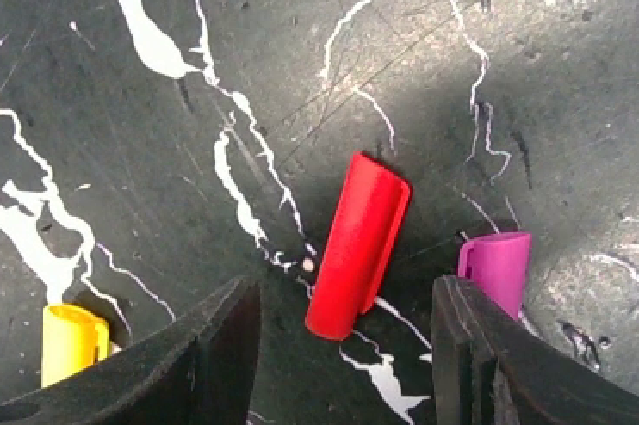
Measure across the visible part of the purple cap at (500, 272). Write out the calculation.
Actual size ≈ 1.6 cm
Endpoints: (456, 267), (526, 276)
Size in pixels = √((526 - 456)² + (276 - 267)²) = 71 px
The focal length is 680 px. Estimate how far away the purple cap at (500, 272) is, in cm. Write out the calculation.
Depth = focal length × actual size / size in pixels = 680 × 1.6 / 71 = 15.3 cm
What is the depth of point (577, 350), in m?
0.159
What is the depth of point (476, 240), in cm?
15.4
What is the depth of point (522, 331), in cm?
10.5
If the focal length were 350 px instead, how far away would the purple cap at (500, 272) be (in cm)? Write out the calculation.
Depth = focal length × actual size / size in pixels = 350 × 1.6 / 71 = 7.9 cm
